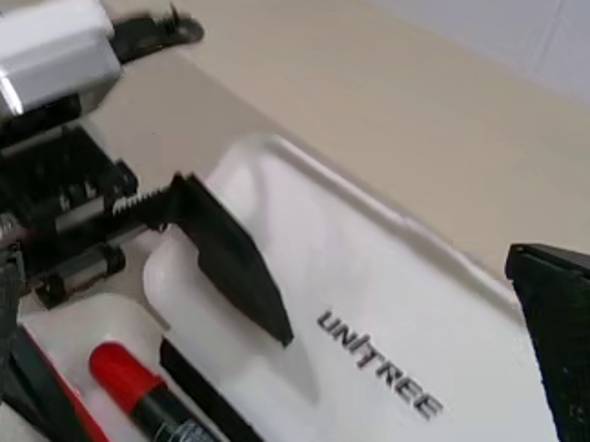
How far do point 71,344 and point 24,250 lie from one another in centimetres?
6.5

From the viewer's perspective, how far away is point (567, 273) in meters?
0.09

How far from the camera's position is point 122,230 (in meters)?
0.26

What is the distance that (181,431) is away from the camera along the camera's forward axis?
24.8 centimetres

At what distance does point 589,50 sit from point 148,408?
64.6cm

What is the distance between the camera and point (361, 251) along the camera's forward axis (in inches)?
10.47

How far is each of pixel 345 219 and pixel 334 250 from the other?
12mm

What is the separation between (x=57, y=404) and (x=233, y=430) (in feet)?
0.23

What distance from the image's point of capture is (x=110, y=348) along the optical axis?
274 mm

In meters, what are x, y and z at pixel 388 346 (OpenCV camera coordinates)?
(0.032, 0.044, 0.255)

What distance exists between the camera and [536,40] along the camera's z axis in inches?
30.65

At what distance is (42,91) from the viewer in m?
0.18

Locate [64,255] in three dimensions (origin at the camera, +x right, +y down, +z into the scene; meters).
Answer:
(-0.081, 0.012, 0.245)

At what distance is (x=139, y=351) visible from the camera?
289 millimetres

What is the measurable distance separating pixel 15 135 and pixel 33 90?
0.03m

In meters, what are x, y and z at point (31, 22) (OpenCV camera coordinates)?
(-0.068, -0.052, 0.180)

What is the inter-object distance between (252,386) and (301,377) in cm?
2.0

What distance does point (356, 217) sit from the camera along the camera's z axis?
0.27 m
